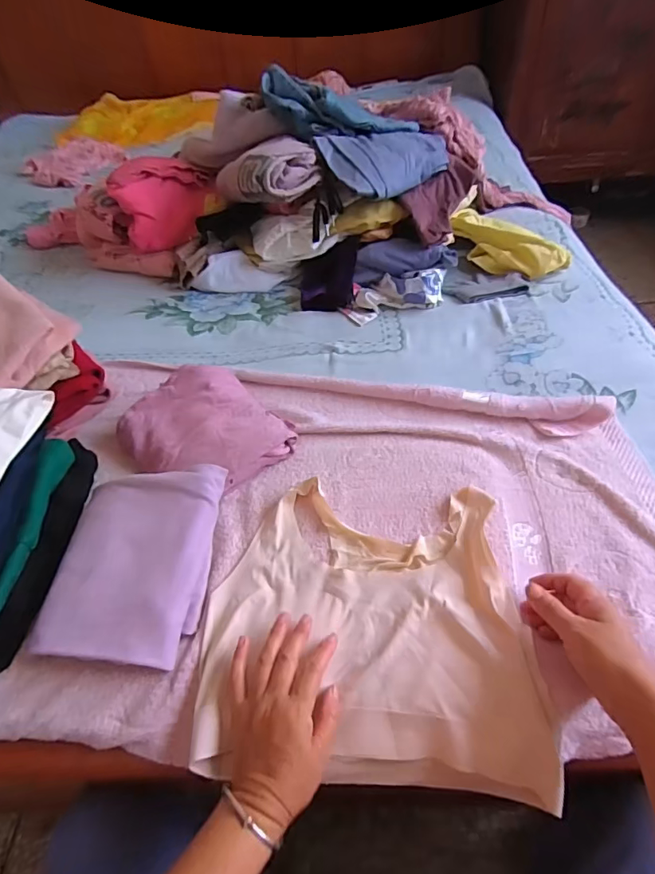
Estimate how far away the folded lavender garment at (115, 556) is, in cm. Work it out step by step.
Opposite edges: (198, 465), (161, 670)
Physical size ≈ 22.8 cm
Size in the image = √((198 − 161)² + (670 − 465)²) = 208 px
Focal length ≈ 470 px
Distance from the camera = focal length × physical size ÷ size in the image = 470 × 22.8 ÷ 208 = 51.5 cm
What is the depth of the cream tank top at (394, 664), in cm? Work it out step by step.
Opposite edges: (192, 723), (558, 723)
Physical size ≈ 37.3 cm
Size in the image = 558 − 192 = 366 px
Distance from the camera = focal length × physical size ÷ size in the image = 470 × 37.3 ÷ 366 = 47.9 cm
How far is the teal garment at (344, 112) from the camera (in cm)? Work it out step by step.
Opposite edges: (265, 69), (418, 132)
Physical size ≈ 32.5 cm
Size in the image = √((418 − 265)² + (132 − 69)²) = 165 px
Distance from the camera = focal length × physical size ÷ size in the image = 470 × 32.5 ÷ 165 = 92.6 cm
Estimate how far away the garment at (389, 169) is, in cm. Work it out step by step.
Opposite edges: (324, 161), (449, 157)
Physical size ≈ 24.7 cm
Size in the image = √((449 − 324)² + (161 − 157)²) = 125 px
Distance from the camera = focal length × physical size ÷ size in the image = 470 × 24.7 ÷ 125 = 92.9 cm
